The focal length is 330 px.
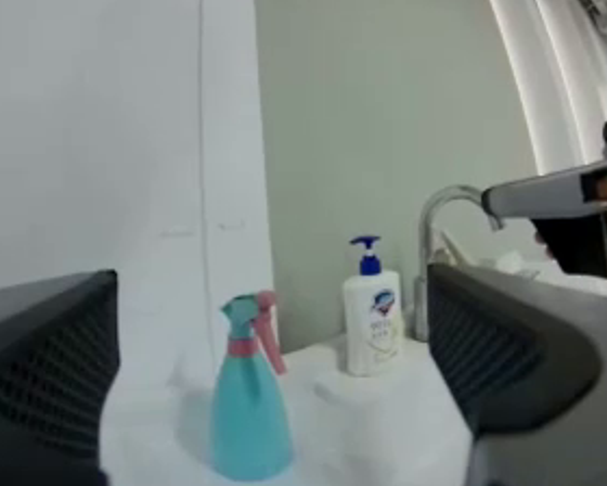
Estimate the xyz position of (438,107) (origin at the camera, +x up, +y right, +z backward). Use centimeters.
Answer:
(41.3, 45.4, -97.0)

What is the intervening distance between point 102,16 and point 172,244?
0.33 meters

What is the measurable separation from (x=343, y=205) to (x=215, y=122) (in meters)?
0.39

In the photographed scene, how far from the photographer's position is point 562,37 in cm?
179.4

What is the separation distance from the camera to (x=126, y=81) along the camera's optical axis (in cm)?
35.7

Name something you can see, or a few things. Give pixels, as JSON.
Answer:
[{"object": "spray bottle", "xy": [252, 415]}]

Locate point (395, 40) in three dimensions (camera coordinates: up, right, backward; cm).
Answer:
(61.2, 30.9, -87.4)

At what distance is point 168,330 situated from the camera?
0.42m

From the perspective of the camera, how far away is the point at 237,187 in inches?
17.91

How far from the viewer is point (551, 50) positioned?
4.323 feet

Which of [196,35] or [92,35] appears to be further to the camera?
[196,35]

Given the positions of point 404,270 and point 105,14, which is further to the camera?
point 404,270

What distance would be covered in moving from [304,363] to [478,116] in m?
1.08

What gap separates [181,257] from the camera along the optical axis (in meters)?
0.42

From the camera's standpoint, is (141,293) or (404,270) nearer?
(141,293)

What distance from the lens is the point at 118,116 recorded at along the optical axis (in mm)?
358

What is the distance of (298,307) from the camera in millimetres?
682

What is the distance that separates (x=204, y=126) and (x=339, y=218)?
39.5cm
